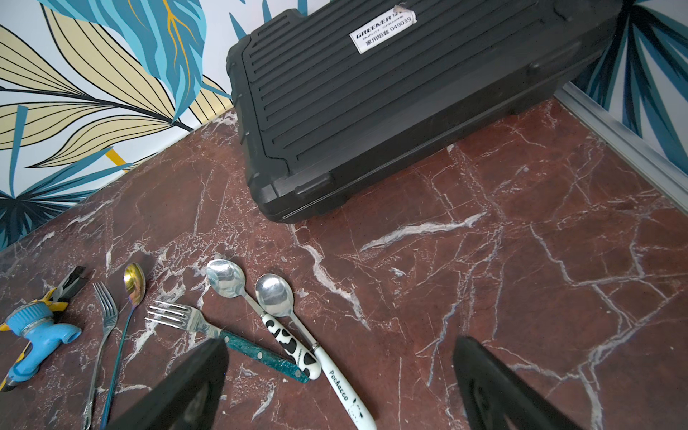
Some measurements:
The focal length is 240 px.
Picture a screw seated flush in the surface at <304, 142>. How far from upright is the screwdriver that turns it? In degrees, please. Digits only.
2
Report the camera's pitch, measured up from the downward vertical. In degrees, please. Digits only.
27
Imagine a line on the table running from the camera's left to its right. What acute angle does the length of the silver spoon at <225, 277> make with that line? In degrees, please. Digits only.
30
